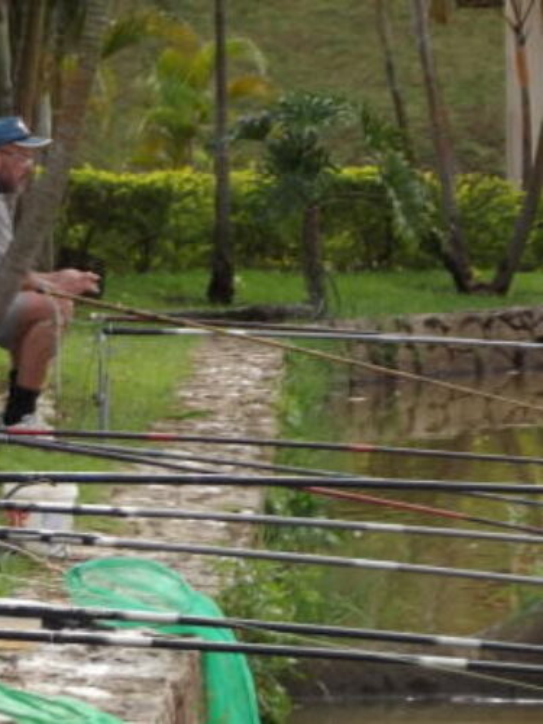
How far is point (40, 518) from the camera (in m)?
13.013
